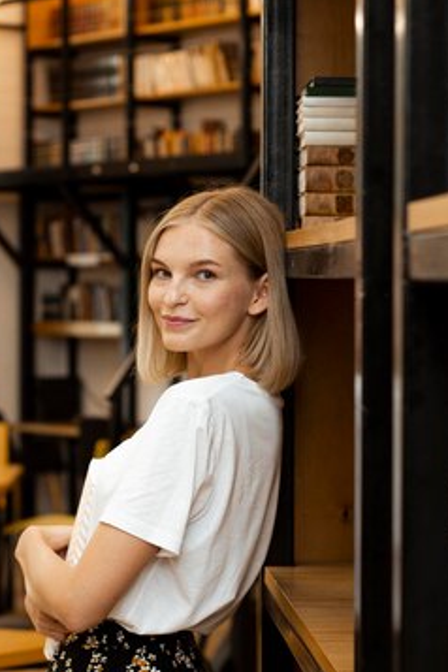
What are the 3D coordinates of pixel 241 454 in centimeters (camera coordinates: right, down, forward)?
(3, 17, 235)

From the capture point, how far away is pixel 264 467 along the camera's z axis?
7.91 ft

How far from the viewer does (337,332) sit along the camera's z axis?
8.57ft

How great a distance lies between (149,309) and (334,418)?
34 centimetres

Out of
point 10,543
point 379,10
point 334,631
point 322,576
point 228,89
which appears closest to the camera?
point 379,10

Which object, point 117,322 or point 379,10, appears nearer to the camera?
point 379,10

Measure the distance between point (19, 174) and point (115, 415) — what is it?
195 inches

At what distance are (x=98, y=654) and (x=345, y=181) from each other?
2.55ft

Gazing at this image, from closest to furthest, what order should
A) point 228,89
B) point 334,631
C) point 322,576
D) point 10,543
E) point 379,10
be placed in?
point 379,10
point 334,631
point 322,576
point 10,543
point 228,89

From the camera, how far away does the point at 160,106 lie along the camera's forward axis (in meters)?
11.5

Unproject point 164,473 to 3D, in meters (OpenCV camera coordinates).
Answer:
(-0.08, 0.19, 2.26)

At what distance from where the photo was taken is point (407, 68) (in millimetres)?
1400

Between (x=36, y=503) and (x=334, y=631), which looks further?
(x=36, y=503)

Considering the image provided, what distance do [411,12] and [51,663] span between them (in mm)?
1475

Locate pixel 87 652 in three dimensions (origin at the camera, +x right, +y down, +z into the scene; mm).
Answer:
(-202, 468, 2439)

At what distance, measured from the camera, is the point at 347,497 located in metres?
2.64

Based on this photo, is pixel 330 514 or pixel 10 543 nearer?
pixel 330 514

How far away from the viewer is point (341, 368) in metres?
2.61

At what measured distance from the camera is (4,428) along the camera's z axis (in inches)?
335

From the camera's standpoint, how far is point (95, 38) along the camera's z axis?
11.6m

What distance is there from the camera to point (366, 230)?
157cm

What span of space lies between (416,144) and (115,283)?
414 inches

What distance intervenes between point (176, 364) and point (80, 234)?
9333 mm
